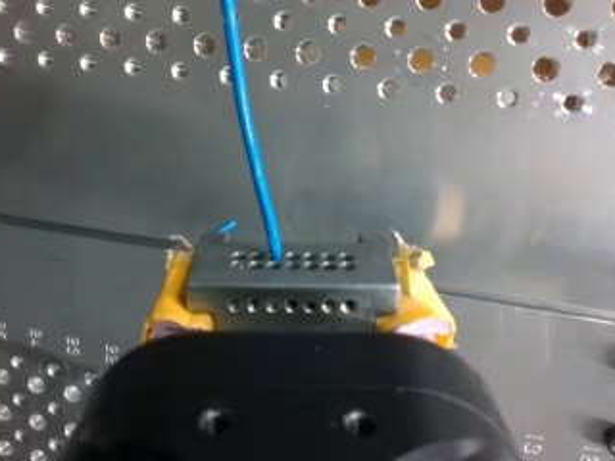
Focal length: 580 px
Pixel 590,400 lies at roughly 20.9 centimeters from the camera.
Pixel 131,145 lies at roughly 23.7 centimeters from the camera.
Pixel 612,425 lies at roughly 20.9 centimeters from the camera.
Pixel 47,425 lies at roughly 27.7 centimeters from the camera.
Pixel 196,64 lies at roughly 22.3 centimeters from the camera.
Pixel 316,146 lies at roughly 21.7 centimeters from the camera.
